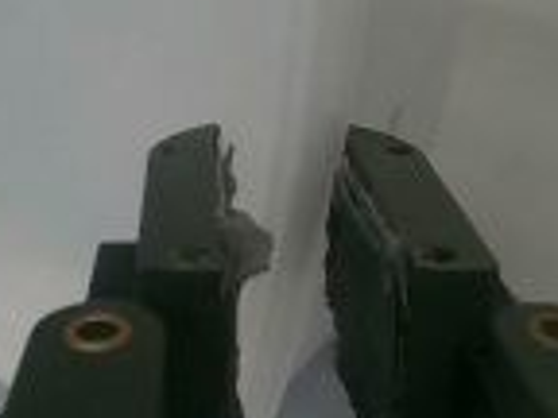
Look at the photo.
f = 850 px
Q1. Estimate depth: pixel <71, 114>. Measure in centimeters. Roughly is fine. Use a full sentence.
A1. From the viewpoint of this photo, pixel <71, 114> is 13 centimetres away.

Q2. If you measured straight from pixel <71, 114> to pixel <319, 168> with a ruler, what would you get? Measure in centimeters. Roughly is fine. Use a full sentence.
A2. The vector from pixel <71, 114> to pixel <319, 168> has a length of 5 centimetres.

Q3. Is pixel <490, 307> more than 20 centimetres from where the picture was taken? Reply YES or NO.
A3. NO

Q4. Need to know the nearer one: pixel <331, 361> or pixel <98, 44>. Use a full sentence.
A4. Checking pixel <331, 361> against pixel <98, 44>, the one with less depth is pixel <98, 44>.

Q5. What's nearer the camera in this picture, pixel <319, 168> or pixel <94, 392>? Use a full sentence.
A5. From the camera's viewpoint, the closer of pixel <319, 168> and pixel <94, 392> is pixel <94, 392>.

